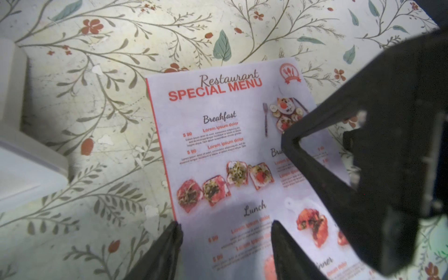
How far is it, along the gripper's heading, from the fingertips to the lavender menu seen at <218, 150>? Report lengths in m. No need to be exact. 0.04
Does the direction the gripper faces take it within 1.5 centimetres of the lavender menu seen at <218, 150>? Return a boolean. False
